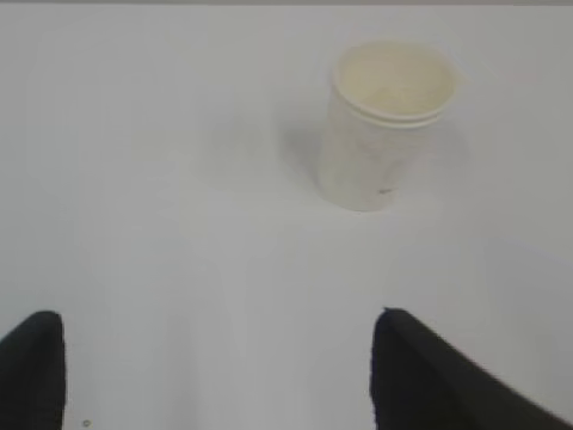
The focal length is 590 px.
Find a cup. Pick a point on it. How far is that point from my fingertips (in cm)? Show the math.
Where the fingertips would meet: at (219, 354), depth ≈ 12.0 cm
Cup: at (392, 86), depth ≈ 37.2 cm
Forward = object depth - fingertip depth = 37.2 - 12.0 = 25.2 cm
Right of the fingertips ≈ 11.4 cm
Down from the fingertips ≈ -10.3 cm
Distance = √(forward² + right² + down²) = √(25.2² + 11.4² + (-10.3)²) = 29.5 cm
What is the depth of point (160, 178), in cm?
39.3
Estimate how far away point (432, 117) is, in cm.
32.0
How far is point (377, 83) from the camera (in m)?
0.37
